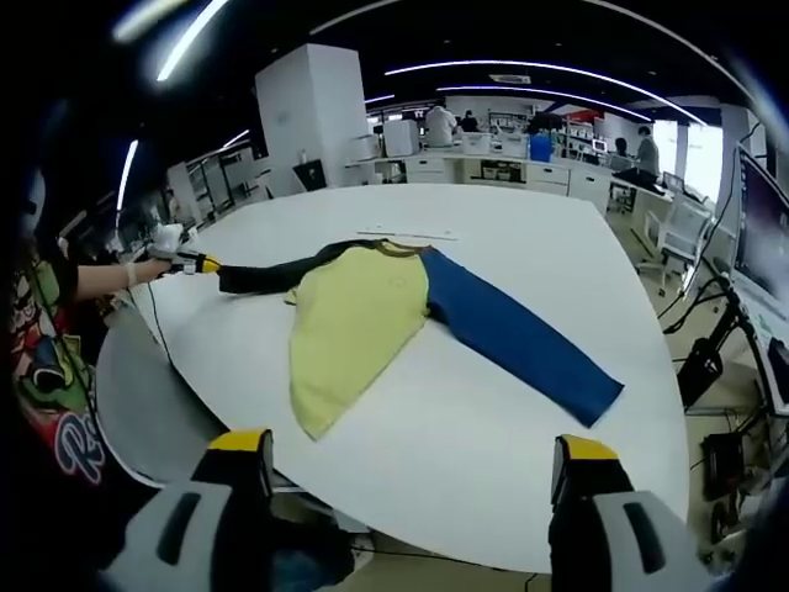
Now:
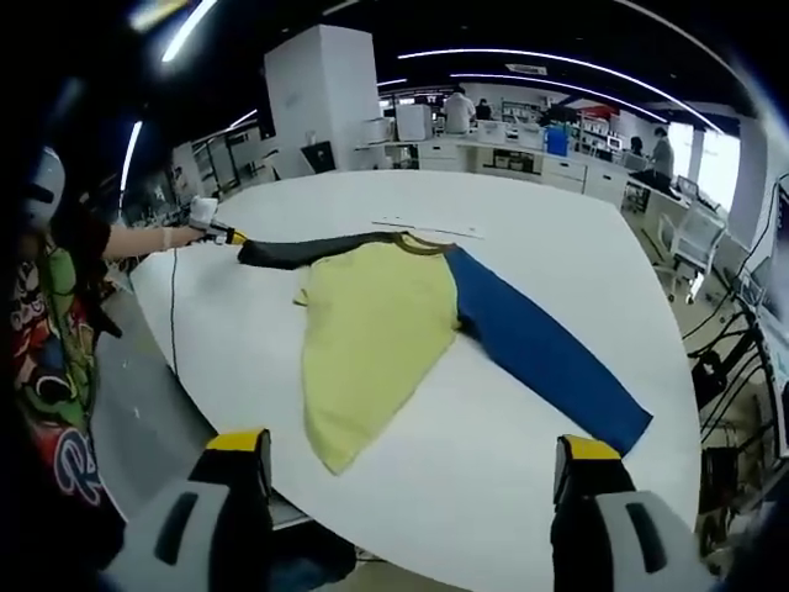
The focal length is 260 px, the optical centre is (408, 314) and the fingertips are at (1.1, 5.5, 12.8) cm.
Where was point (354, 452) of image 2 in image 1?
[332, 420]
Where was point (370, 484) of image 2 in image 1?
[346, 447]
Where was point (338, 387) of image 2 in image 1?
[320, 367]
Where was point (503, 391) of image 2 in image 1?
[473, 368]
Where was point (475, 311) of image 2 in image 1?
[444, 300]
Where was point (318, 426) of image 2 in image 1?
[302, 399]
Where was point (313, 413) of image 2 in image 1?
[298, 389]
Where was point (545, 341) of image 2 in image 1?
[511, 323]
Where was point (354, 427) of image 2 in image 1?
[333, 398]
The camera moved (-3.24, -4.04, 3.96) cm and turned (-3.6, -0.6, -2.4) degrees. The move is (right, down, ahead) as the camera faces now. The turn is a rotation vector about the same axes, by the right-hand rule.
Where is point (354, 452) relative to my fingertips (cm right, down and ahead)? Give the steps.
Match in image 1: (332, 420)
Lens distortion: too large to triangulate
Estimated depth ≈ 23.7 cm
Right of the camera ≈ -5.5 cm
Down from the camera ≈ 14.2 cm
From the fingertips = (right, down, depth) − fingertips = (-5.5, 14.2, 23.7) − (1.1, 5.5, 12.8) = (-6.6, 8.7, 10.9) cm
If I closed now, would that point be between the fingertips? no
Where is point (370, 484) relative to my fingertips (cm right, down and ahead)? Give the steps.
Match in image 1: (346, 447)
Lens distortion: too large to triangulate
Estimated depth ≈ 21.4 cm
Right of the camera ≈ -3.7 cm
Down from the camera ≈ 16.5 cm
From the fingertips = (right, down, depth) − fingertips = (-3.7, 16.5, 21.4) − (1.1, 5.5, 12.8) = (-4.8, 11.0, 8.6) cm
If I closed now, would that point be between the fingertips? no
